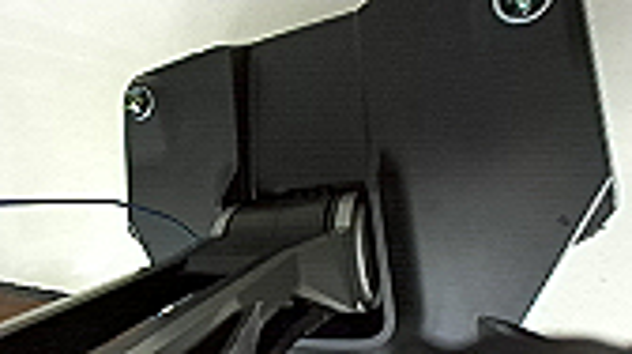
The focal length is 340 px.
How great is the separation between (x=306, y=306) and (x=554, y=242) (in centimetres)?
25.6

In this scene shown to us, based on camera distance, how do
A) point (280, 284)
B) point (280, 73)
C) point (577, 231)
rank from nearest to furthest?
point (280, 284), point (577, 231), point (280, 73)

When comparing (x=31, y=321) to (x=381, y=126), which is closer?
(x=31, y=321)

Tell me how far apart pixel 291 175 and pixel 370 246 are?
0.172 metres

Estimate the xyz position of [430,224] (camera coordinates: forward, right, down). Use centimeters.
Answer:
(37.7, 12.8, 5.3)

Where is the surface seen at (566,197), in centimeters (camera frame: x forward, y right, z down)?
(33.9, 25.1, 2.1)

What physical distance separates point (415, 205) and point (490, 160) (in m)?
0.093

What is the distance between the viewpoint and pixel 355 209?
34.6 centimetres

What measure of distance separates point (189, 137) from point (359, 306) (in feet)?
1.148

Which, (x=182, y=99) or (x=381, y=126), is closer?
(x=381, y=126)

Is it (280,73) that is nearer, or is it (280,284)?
(280,284)

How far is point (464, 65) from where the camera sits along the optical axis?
0.377 m

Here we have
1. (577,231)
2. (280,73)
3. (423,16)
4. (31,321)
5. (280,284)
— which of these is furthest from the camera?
(280,73)

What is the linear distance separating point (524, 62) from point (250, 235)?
341 millimetres

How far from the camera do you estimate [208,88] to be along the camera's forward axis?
1.661ft

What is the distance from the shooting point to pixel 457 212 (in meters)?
0.371

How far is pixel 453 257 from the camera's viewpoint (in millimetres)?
369

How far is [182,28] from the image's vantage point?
0.836 metres

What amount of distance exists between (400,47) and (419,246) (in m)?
0.232

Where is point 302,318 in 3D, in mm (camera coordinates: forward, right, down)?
(296, -11, 124)

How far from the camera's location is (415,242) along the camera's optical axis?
1.244ft

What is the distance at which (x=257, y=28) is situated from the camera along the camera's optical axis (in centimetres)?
77.0

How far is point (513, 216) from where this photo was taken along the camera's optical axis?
13.98 inches
